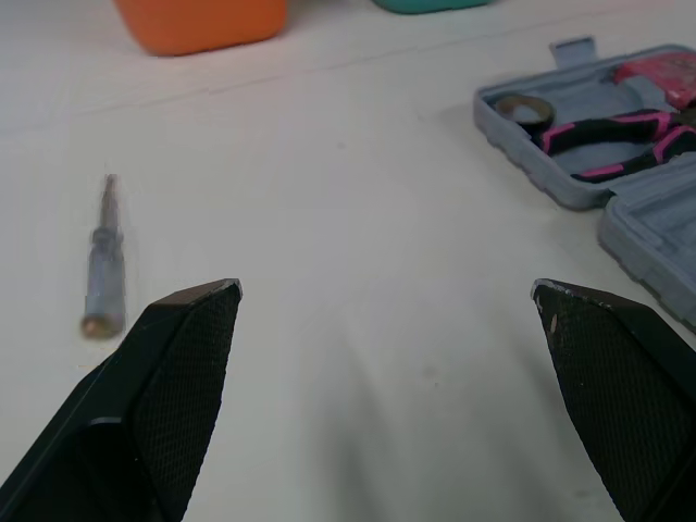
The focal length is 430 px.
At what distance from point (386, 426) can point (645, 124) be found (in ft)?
0.848

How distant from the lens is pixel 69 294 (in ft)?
0.743

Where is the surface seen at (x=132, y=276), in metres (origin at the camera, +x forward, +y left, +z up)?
(0.230, 0.117, -0.009)

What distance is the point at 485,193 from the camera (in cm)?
26.3

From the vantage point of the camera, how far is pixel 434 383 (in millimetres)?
183

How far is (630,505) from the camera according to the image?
0.066 metres

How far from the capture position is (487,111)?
293mm

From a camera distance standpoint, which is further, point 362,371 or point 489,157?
point 489,157

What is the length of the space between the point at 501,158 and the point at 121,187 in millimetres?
257

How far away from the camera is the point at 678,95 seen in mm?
291

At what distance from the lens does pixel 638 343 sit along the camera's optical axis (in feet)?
0.217

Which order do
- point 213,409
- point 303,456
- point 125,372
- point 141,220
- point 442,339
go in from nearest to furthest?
point 125,372 < point 213,409 < point 303,456 < point 442,339 < point 141,220

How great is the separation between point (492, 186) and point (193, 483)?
242mm

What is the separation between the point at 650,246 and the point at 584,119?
12.9 centimetres

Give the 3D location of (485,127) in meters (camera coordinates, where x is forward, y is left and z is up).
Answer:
(0.301, -0.097, 0.094)

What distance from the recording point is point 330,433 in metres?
0.171

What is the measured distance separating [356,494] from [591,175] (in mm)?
215

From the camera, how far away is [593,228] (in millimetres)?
236

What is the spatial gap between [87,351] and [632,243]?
27.3 centimetres

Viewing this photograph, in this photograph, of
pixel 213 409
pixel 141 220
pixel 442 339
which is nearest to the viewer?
pixel 213 409

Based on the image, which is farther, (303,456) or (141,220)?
(141,220)

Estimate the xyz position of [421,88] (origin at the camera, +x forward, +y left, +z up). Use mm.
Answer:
(360, -62, 146)

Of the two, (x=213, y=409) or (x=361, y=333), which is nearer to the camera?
(x=213, y=409)
